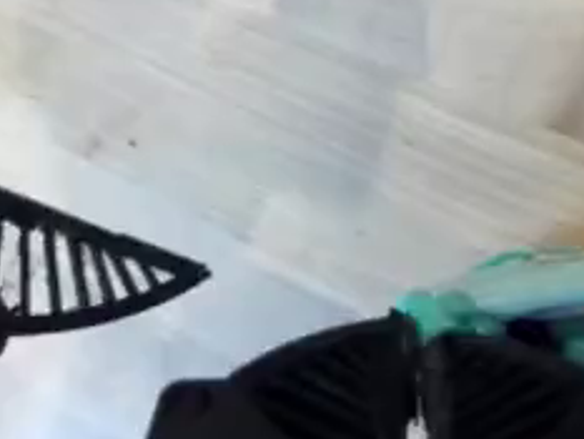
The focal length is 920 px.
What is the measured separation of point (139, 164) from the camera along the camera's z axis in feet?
1.401

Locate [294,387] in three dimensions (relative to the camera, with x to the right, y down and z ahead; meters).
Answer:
(0.001, 0.028, 0.152)

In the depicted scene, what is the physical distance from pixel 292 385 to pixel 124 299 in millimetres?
113

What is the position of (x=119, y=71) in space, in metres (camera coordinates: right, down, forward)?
(-0.079, -0.069, 0.446)

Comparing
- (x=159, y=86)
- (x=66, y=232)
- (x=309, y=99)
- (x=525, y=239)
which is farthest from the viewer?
(x=159, y=86)

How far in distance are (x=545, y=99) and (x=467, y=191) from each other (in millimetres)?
47

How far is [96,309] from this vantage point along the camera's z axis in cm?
24.9

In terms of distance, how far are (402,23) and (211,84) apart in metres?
0.091

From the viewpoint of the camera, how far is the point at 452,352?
0.159m

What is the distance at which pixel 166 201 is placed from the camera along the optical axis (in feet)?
1.361

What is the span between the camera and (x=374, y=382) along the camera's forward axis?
15.5 centimetres

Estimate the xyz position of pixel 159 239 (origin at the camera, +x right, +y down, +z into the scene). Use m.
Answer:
(-0.057, 0.009, 0.412)

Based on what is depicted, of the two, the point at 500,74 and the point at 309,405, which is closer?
the point at 309,405

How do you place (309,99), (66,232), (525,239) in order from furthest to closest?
(309,99), (525,239), (66,232)

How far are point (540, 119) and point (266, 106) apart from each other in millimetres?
121

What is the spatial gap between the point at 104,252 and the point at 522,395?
0.145m

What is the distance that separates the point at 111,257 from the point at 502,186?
0.519 ft

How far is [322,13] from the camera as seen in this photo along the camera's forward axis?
404 mm

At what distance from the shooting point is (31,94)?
18.39 inches

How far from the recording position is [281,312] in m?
0.376

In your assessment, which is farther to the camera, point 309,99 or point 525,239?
point 309,99

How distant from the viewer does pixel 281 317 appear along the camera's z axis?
0.375 metres

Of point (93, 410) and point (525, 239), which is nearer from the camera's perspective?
point (525, 239)
